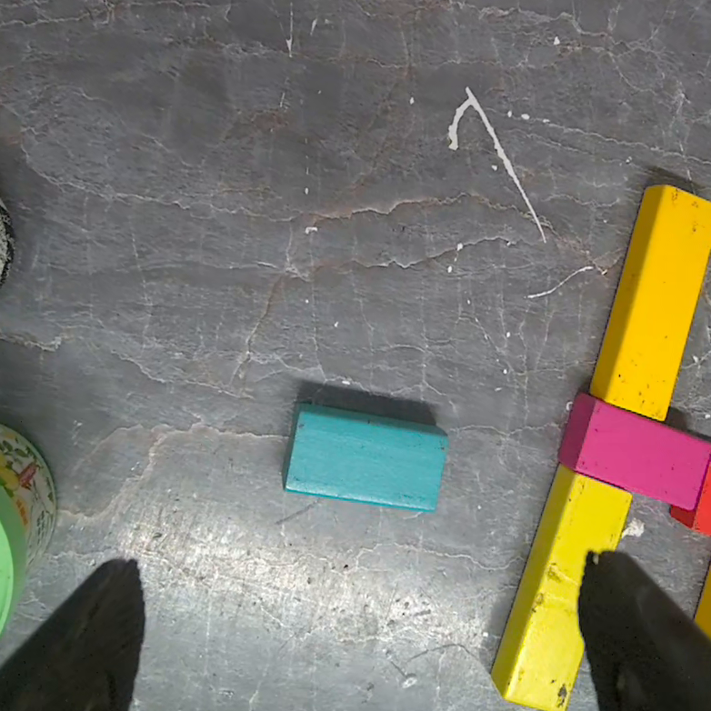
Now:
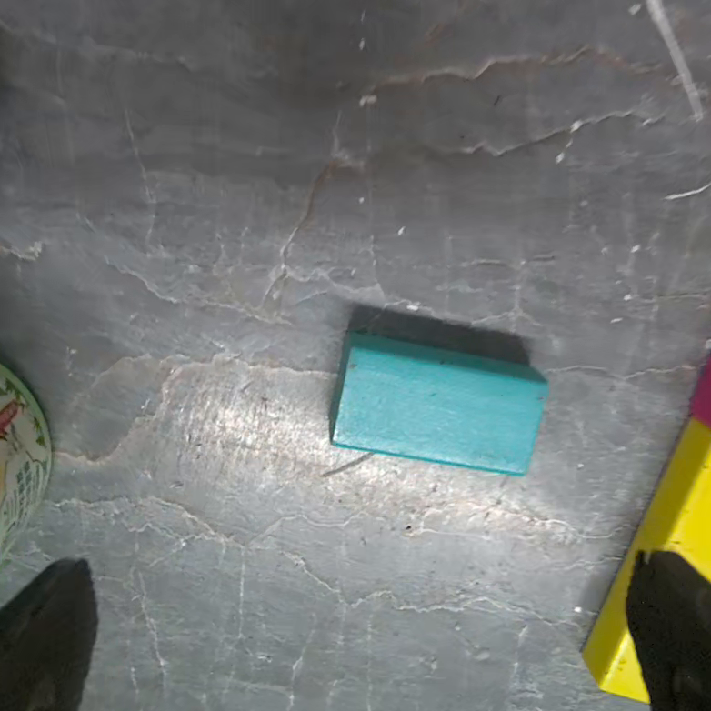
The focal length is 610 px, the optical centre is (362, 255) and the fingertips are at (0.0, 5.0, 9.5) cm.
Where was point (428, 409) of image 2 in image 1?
[358, 459]
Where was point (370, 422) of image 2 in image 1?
[315, 471]
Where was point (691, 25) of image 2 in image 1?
[533, 178]
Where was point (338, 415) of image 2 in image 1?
[289, 467]
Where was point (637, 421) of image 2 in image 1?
[520, 469]
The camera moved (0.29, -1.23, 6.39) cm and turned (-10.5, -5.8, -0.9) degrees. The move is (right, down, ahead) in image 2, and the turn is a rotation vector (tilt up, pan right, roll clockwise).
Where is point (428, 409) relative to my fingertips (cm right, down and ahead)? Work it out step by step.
Match in image 1: (358, 459)
Lens distortion: small, but non-square pixels can throw off triangulation
Estimated depth ~ 17.6 cm
Right of the camera ~ 1.9 cm
Down from the camera ~ 4.2 cm
From the fingertips = (right, down, depth) - fingertips = (1.9, 4.2, 17.6) - (0.0, 5.0, 9.5) = (1.9, -0.8, 8.1) cm
Between the fingers? no
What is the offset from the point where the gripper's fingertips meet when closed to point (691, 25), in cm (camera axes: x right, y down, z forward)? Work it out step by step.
Match in image 1: (533, 178)
Lens distortion: small
Without the rotation = (533, 178) rotated by (10.5, 5.8, 0.9) degrees = (613, 59)
Parallax in x = 613 - 691 = -78 px
Pixels from centre = 613 - 362 = 251 px
Depth = (focal length * move right - pixels from centre * move ahead) / parallax = (610 * 0.29 - 251 * 6.39) / (-78) = (176.9 - 1603.89) / (-78) = -1426.99 / (-78) = 18.3 cm
Right of the camera ~ 9.9 cm
Down from the camera ~ -6.4 cm
From the fingertips = (right, down, depth) - fingertips = (9.9, -6.4, 18.3) - (0.0, 5.0, 9.5) = (9.9, -11.4, 8.8) cm
Between the fingers? no
